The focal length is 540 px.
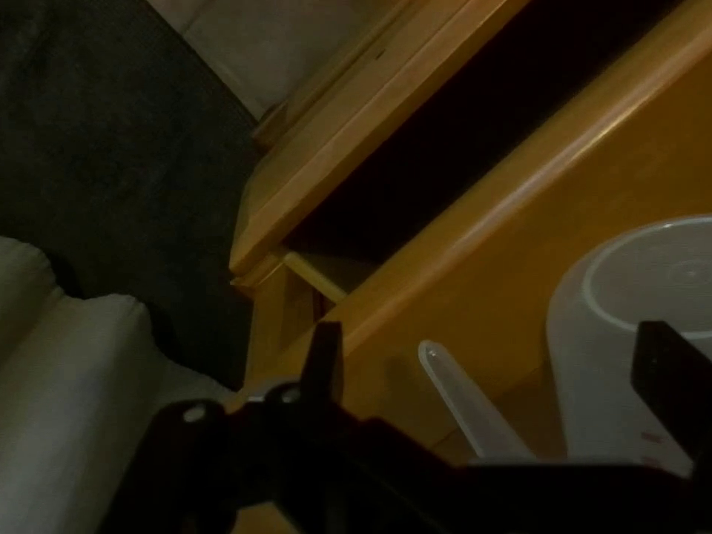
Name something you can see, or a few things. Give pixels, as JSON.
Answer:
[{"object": "jar", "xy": [696, 274]}]

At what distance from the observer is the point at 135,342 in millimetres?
1073

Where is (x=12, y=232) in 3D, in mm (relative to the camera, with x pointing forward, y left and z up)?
(1116, 675, 68)

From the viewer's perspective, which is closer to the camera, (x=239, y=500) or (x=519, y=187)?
(x=239, y=500)

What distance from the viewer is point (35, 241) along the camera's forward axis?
112.4 centimetres

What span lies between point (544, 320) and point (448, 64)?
14.6cm

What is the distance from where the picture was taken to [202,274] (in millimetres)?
1155

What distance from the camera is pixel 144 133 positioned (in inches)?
40.64

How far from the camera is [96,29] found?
0.952 m

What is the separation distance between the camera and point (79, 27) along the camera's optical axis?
952mm

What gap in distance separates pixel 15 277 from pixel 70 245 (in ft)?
0.412

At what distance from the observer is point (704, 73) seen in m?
0.203

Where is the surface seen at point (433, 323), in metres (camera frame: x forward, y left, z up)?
(0.251, -0.036, -0.026)

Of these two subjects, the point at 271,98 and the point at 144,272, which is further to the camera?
the point at 144,272

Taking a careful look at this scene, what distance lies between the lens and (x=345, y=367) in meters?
0.260

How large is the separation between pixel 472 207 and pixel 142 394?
95.7 cm

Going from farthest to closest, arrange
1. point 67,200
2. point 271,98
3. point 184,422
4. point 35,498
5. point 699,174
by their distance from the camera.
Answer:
point 67,200 → point 271,98 → point 35,498 → point 699,174 → point 184,422

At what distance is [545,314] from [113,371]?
908 millimetres
